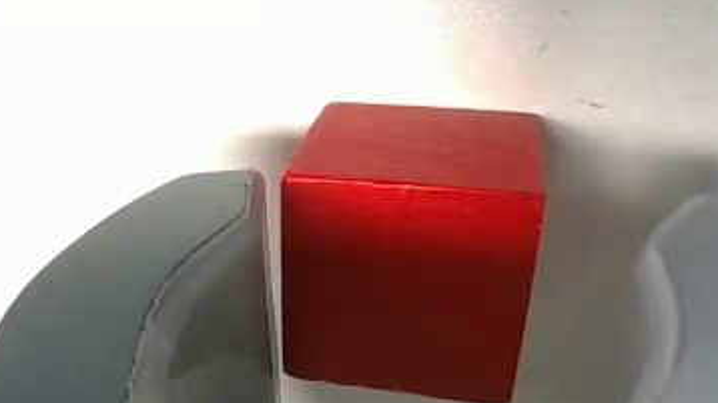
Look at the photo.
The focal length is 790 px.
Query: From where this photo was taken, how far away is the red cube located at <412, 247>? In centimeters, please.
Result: Looks like 12.1 cm.
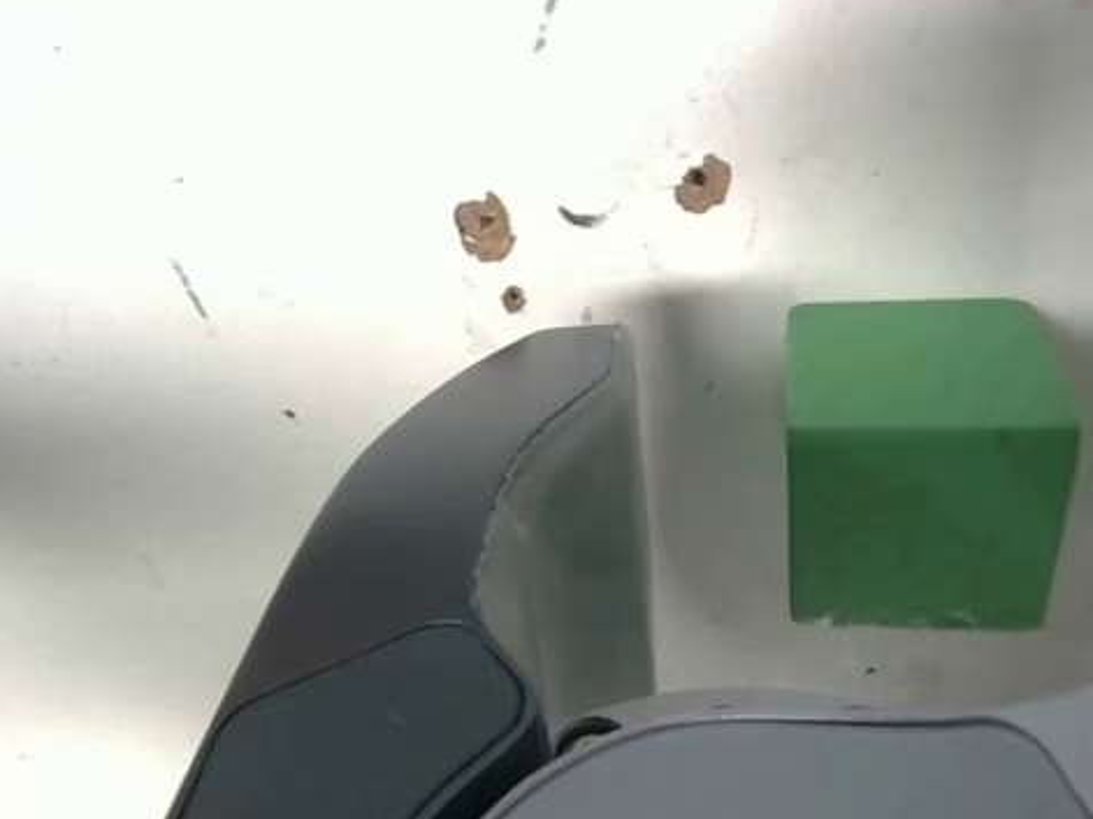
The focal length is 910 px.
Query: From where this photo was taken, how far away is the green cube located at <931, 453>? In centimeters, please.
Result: Looks like 12.6 cm.
